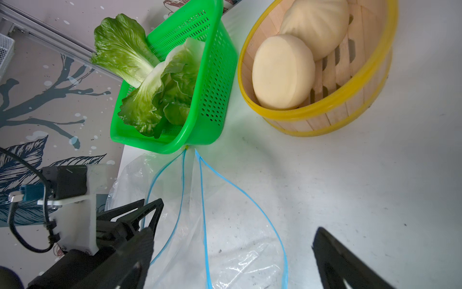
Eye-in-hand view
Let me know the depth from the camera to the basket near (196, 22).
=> 33.7 cm
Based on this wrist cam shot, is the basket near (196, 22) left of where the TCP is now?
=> yep
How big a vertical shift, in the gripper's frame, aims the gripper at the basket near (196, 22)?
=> up 14.7 cm
